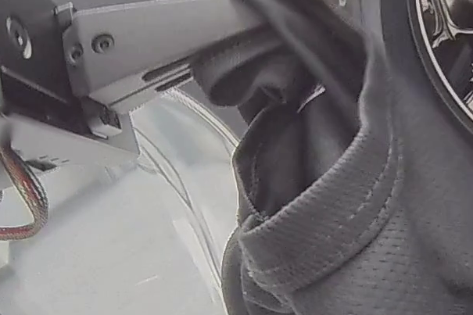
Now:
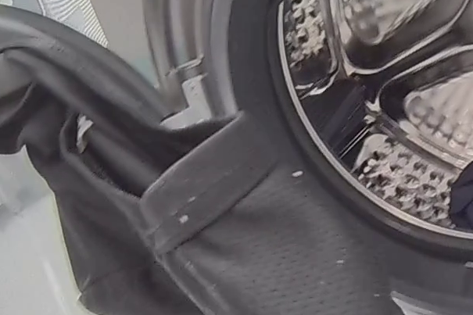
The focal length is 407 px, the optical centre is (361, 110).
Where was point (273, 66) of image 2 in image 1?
[410, 16]
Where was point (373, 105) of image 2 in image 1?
out of view
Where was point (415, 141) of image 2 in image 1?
out of view
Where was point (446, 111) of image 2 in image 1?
out of view
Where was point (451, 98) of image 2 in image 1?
out of view
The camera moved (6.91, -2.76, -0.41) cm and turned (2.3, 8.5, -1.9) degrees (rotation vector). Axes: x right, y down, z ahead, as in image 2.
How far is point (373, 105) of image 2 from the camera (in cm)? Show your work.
Match in image 1: out of view, so can't triangulate
Depth by eye ≈ 61.1 cm
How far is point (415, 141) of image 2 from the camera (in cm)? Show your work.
Match in image 1: out of view, so can't triangulate
Depth by eye ≈ 59.2 cm
